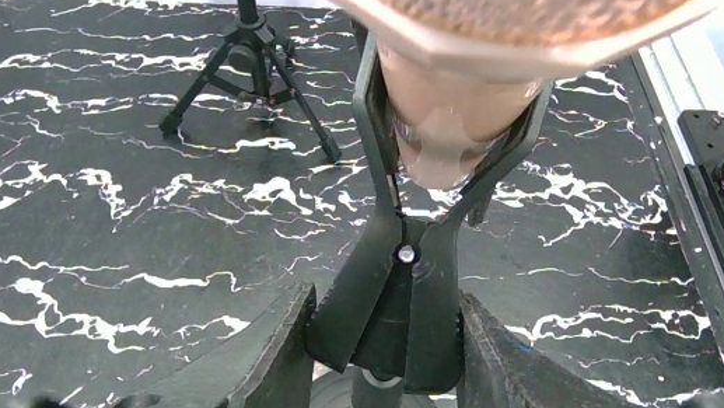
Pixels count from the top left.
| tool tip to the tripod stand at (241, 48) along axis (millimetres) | 301 |
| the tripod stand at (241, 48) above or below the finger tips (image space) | above |
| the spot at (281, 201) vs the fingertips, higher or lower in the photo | higher |
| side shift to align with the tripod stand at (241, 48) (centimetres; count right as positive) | -11.6 |
